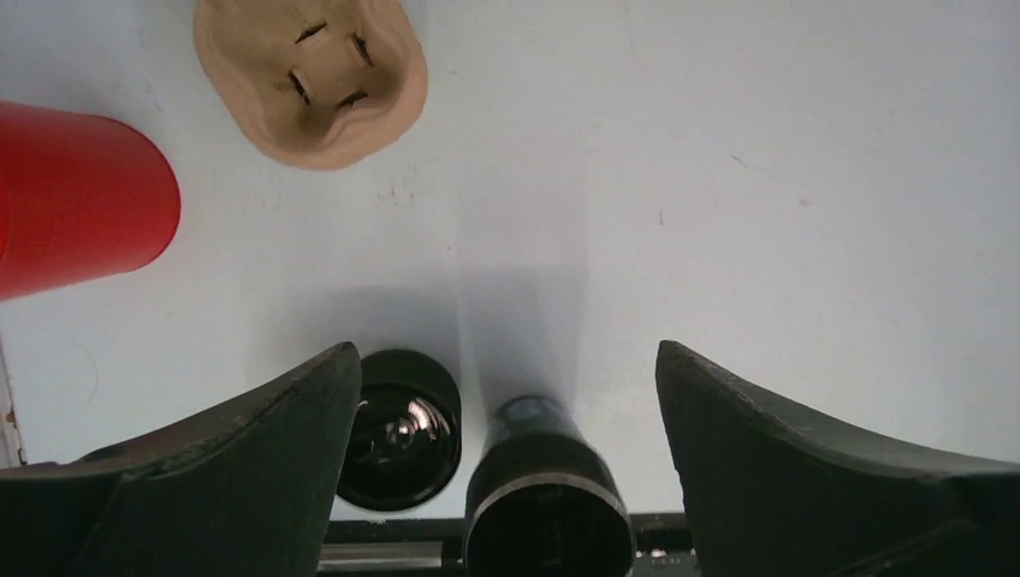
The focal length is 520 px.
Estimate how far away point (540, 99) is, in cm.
35.2
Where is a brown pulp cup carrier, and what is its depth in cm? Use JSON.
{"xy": [313, 63], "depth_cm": 30.8}
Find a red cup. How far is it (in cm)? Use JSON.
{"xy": [90, 192], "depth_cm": 27.3}
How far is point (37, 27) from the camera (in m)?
0.329
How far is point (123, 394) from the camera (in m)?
0.382
